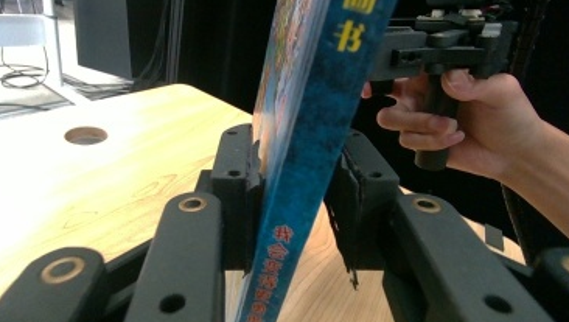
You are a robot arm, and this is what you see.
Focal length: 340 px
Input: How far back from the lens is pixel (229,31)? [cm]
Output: 144.7 cm, roughly.
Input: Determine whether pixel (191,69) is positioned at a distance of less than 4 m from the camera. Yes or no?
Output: yes
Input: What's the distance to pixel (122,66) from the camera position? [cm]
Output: About 176.4 cm.
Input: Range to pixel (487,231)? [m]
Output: About 0.429 m from the camera.
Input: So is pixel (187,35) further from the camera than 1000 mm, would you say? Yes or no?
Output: yes
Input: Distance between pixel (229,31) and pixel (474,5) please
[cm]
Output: Estimated: 135.4 cm.
